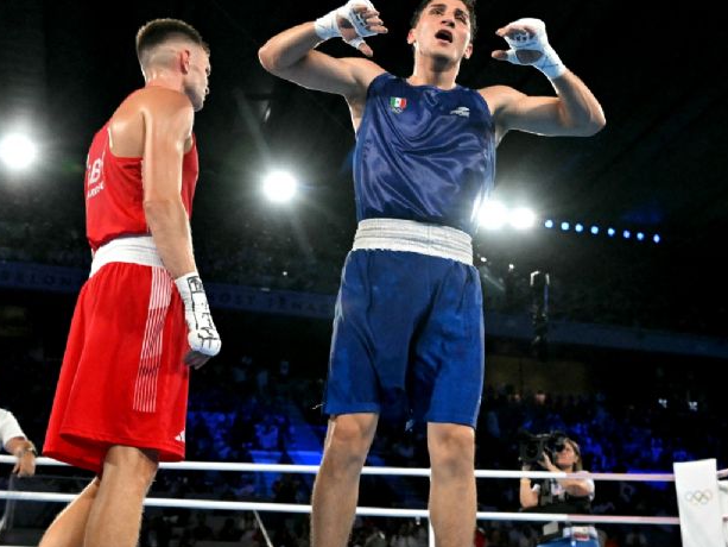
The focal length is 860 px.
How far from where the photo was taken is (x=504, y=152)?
44.4ft

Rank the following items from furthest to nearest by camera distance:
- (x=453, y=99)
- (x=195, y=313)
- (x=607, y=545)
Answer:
(x=607, y=545)
(x=453, y=99)
(x=195, y=313)

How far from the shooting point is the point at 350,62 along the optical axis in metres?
2.64

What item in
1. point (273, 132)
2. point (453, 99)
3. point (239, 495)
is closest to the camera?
point (453, 99)

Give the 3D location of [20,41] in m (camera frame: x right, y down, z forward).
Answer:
(-4.29, -2.90, 10.63)

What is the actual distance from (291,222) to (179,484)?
7.86 metres

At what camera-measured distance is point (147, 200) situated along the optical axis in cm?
217

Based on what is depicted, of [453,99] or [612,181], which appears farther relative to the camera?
[612,181]

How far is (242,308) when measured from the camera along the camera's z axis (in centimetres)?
1596

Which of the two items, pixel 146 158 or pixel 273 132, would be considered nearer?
pixel 146 158

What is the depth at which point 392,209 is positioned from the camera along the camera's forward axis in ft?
7.93

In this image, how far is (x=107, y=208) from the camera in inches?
91.0

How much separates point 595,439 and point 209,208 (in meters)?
8.62

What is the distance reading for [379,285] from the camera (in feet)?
7.64

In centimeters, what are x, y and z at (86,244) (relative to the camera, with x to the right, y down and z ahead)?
(-518, -54, 1586)

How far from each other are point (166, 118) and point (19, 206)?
15.2 m

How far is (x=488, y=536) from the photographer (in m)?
10.4

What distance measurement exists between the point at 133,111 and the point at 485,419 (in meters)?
13.4

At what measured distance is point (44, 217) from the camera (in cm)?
1619

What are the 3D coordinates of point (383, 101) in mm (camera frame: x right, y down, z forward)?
(56, -511, 2575)

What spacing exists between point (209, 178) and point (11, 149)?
3711 mm

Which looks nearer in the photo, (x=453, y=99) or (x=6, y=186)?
(x=453, y=99)

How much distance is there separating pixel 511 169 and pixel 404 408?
12281 millimetres
